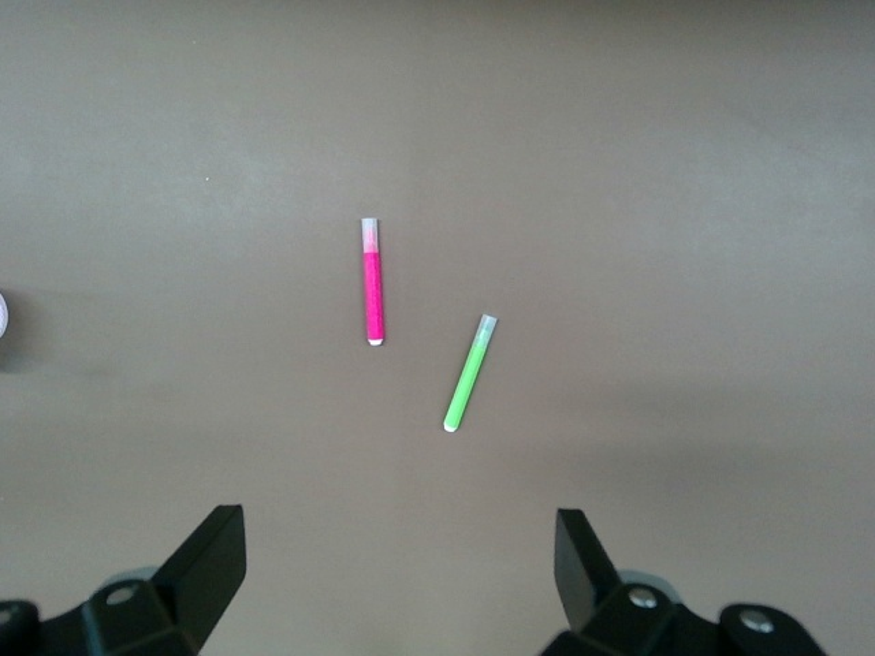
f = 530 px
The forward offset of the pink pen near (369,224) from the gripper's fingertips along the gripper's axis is 0.404 m.
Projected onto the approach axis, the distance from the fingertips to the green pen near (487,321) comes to 0.399 m.
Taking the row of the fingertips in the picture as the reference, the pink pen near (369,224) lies above it.
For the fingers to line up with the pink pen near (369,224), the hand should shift 0.059 m to the left.
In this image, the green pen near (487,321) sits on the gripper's right.
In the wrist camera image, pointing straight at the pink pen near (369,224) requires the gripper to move up.
